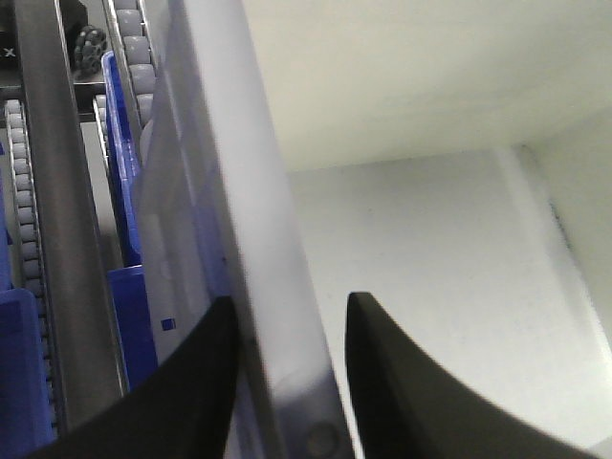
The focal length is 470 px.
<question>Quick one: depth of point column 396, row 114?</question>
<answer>312 mm</answer>
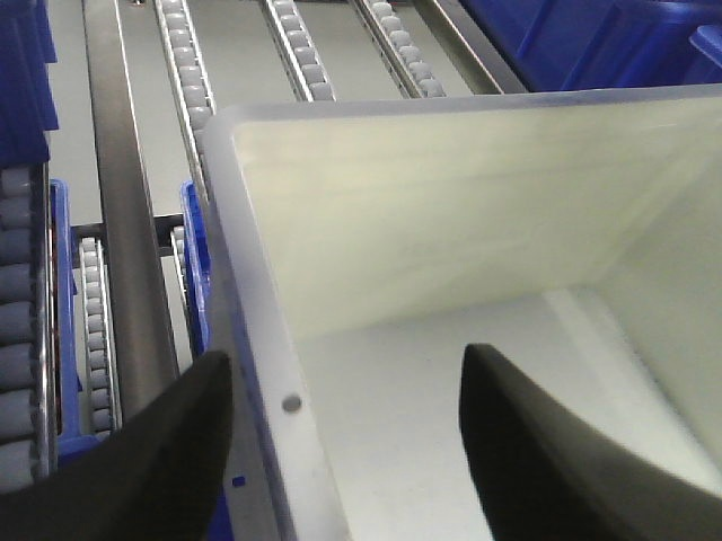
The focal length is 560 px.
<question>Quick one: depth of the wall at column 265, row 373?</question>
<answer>175 mm</answer>
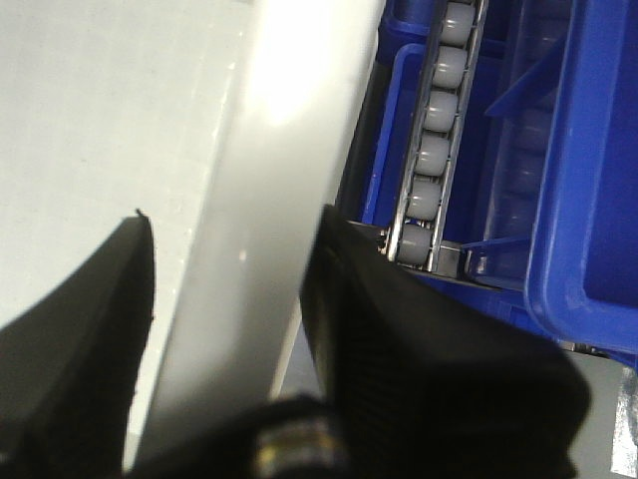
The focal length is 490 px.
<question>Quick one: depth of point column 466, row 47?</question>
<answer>386 mm</answer>
